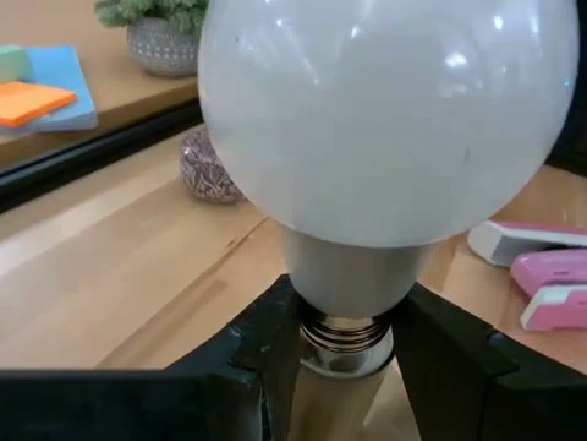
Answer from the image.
**Question:** whats closer to the camera the surface at (274, 298) or the surface at (462, 194)
**Answer:** the surface at (462, 194)

**Question:** Measure the straight-line distance from the surface at (462, 194) to the surface at (268, 87). (in meters)
**Answer:** approx. 0.034 meters

**Question:** Estimate how far the surface at (328, 322) lies from the surface at (542, 294) in the physical scene. (in meters)
**Answer:** approx. 0.186 meters

